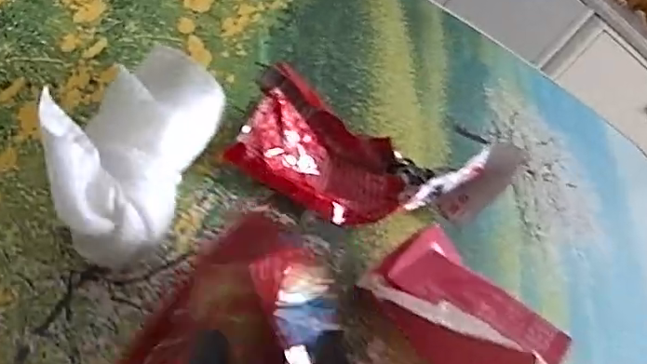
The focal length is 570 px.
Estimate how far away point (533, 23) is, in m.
1.17
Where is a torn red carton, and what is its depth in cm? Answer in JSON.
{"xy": [482, 341], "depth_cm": 16.5}
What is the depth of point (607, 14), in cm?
110.4
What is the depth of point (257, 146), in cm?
18.4
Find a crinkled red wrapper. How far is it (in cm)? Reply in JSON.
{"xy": [296, 147], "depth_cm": 19.5}
